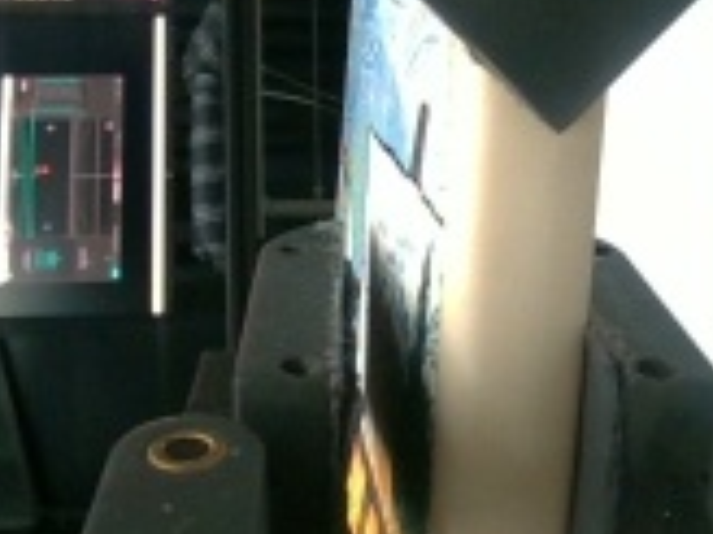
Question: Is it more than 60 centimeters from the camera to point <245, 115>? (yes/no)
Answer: yes

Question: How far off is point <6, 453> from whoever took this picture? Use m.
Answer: About 1.954 meters.

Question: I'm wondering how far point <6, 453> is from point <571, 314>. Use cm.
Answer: Roughly 205.4 centimeters.

